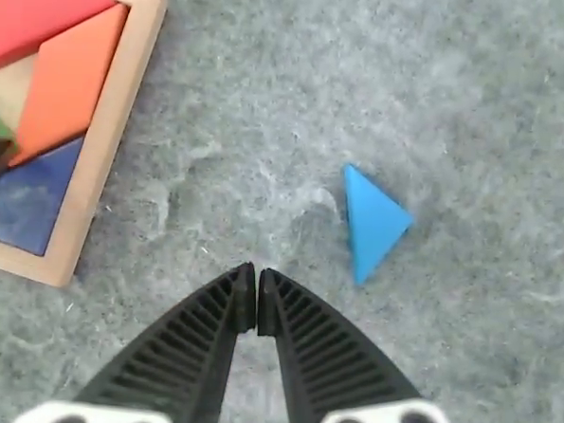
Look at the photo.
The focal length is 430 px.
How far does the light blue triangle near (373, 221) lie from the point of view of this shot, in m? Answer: 0.170 m.
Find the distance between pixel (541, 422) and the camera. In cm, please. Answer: 18.2 cm.
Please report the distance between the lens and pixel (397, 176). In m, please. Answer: 0.177 m.
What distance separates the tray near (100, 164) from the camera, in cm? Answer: 16.6 cm.
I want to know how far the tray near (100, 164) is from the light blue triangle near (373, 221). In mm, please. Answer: 109 mm.
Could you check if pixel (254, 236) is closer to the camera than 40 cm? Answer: Yes.
